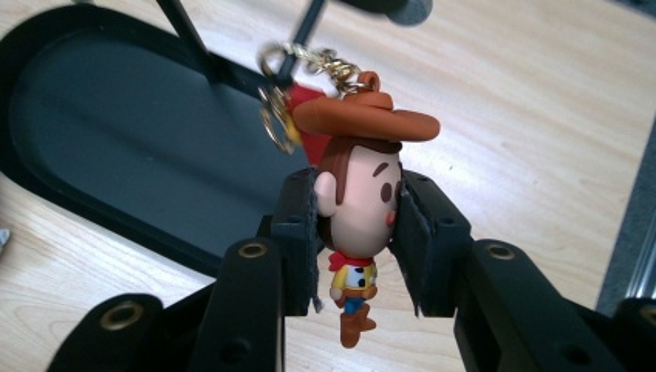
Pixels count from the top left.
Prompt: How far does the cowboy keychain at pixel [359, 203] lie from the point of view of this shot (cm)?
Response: 9.1

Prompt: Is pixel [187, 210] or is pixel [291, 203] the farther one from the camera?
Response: pixel [187, 210]

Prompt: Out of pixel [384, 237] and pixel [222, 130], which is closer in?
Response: pixel [384, 237]

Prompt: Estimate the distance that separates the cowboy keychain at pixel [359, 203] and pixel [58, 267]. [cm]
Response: 29.2

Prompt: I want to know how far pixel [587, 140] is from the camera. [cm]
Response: 29.7

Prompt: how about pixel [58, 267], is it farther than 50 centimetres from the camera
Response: no

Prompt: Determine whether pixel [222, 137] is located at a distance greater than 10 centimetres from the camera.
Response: yes

